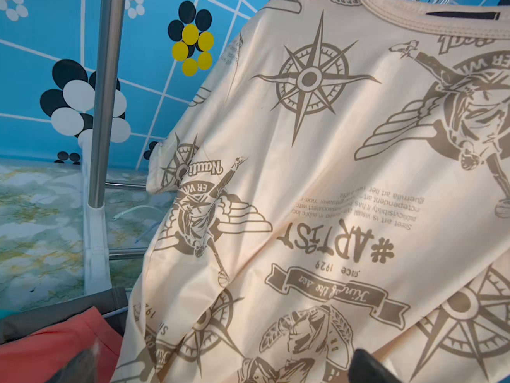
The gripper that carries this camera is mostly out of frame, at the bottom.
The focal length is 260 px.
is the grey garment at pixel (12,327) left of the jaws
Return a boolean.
True
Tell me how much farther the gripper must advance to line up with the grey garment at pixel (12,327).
0.099 m
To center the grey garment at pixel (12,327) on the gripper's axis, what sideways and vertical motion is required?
Left: 0.179 m, down: 0.096 m
